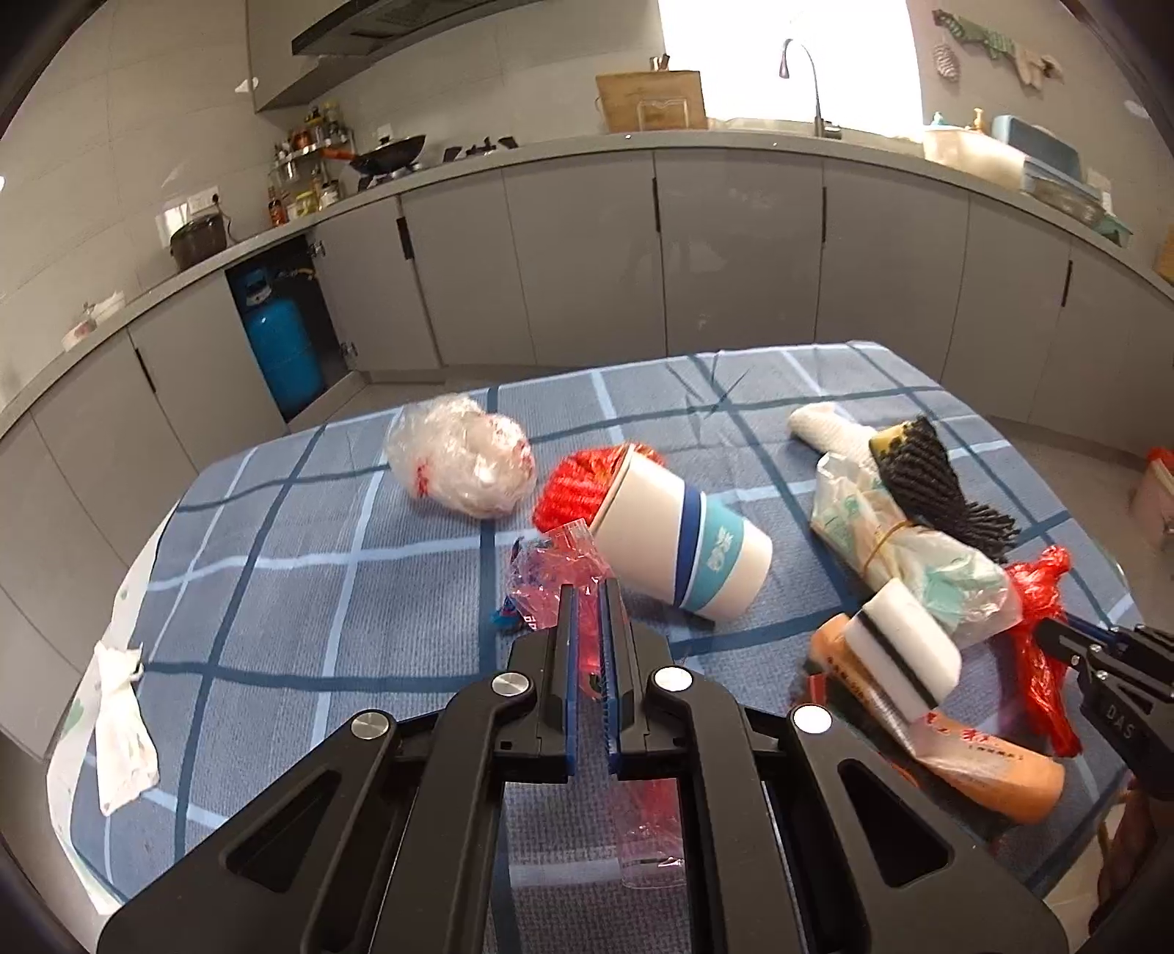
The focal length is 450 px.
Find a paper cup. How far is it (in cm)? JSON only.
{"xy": [666, 538], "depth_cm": 19.9}
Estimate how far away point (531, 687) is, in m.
0.075
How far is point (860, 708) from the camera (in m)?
0.160
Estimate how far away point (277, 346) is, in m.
1.389
